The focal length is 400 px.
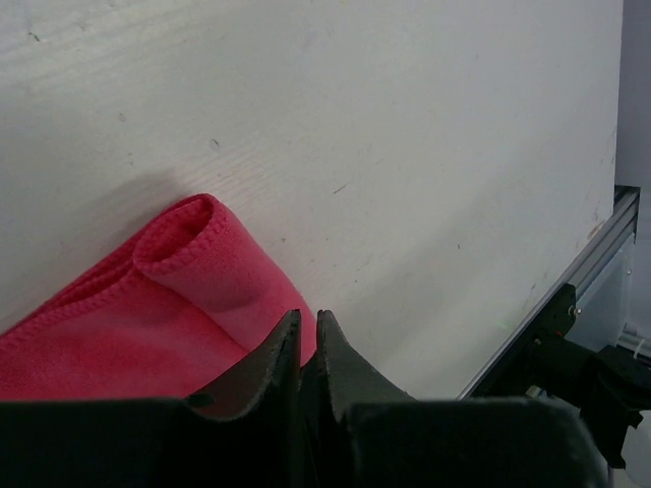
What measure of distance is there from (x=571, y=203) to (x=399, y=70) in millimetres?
315

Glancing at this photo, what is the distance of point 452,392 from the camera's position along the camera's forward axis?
0.397 m

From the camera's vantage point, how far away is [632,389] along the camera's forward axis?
1.190 feet

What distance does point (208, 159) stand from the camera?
0.191 meters

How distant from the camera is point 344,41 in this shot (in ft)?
0.720

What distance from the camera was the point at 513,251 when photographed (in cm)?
39.7

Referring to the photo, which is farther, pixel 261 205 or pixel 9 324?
pixel 261 205

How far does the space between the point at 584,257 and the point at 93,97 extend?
560 millimetres

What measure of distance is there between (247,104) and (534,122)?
0.929 feet

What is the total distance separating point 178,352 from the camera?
18.9cm

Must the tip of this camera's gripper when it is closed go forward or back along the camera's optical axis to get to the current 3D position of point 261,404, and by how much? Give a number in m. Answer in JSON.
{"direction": "back", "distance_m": 0.083}

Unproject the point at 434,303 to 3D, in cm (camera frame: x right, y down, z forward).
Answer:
(8.7, 4.8, 33.7)

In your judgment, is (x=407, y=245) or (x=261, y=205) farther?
(x=407, y=245)

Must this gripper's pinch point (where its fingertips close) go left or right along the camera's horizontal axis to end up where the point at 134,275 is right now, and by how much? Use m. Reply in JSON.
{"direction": "left", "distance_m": 0.073}

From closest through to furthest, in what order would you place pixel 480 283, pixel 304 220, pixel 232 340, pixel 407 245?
pixel 232 340 → pixel 304 220 → pixel 407 245 → pixel 480 283

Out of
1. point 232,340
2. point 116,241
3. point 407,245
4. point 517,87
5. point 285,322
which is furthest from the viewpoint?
point 517,87

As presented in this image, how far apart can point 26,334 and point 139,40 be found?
0.415 feet

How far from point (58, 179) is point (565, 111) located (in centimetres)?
42.5

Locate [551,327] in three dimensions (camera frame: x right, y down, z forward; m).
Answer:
(0.266, 0.097, 0.476)

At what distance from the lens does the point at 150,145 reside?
0.174 m

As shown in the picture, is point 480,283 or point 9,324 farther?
point 480,283

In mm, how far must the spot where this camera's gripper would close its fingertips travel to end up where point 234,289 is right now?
36

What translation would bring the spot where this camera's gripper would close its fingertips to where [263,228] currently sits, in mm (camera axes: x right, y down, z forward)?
(-30, -35, 71)

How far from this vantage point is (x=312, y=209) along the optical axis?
23.6cm

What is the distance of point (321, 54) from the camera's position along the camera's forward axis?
213 millimetres

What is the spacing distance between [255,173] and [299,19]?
0.266ft

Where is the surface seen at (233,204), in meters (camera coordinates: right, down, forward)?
(-0.051, -0.022, 0.205)
